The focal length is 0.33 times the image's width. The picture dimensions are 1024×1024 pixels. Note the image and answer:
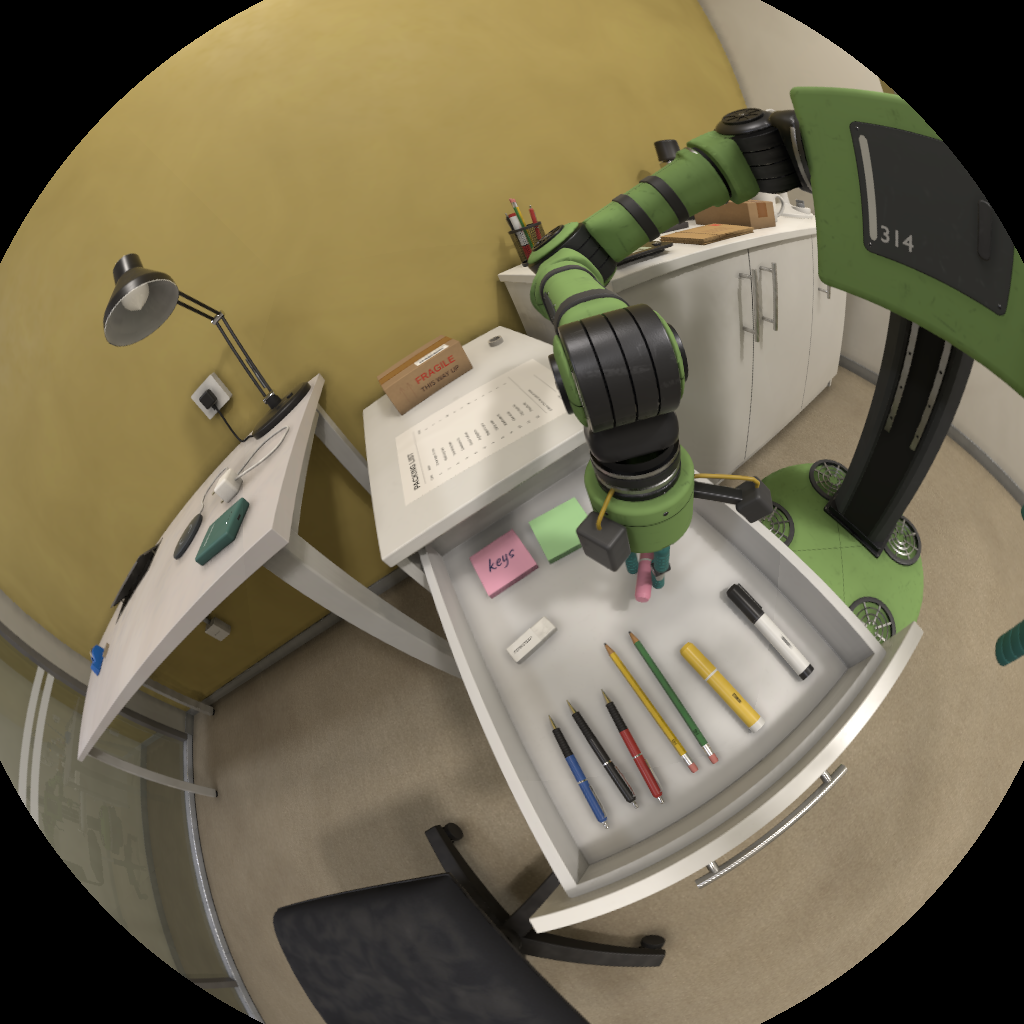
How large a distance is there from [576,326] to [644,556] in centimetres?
26.0

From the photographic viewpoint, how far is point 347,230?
1.710ft

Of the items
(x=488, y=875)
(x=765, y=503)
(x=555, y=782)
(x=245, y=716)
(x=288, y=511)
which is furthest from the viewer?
(x=245, y=716)

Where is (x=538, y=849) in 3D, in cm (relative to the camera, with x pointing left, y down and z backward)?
(-6.2, 78.7, -52.1)

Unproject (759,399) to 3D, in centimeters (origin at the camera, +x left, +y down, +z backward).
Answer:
(-68.1, -31.0, -73.7)

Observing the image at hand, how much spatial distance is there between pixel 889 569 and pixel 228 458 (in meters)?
1.532

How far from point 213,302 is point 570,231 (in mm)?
790

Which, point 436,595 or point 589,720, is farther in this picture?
point 436,595

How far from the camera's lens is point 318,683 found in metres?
1.052

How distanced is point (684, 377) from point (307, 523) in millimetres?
1061

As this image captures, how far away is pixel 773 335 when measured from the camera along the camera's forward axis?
0.613 meters

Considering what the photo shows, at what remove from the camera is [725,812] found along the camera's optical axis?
15.8cm

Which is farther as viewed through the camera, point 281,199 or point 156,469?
point 156,469

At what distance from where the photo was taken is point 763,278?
0.494m

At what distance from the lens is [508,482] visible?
420mm

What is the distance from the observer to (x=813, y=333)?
2.228ft

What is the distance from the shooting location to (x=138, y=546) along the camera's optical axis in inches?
25.45

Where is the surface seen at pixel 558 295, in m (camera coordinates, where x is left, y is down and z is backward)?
(-0.034, -0.160, -0.217)

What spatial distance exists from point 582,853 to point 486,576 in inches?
14.36

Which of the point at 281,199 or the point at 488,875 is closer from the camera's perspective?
the point at 281,199

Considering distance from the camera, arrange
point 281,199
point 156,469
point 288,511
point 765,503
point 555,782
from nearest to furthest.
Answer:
1. point 765,503
2. point 555,782
3. point 288,511
4. point 281,199
5. point 156,469

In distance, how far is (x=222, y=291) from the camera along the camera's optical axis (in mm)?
463

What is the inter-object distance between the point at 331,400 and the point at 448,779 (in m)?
1.037
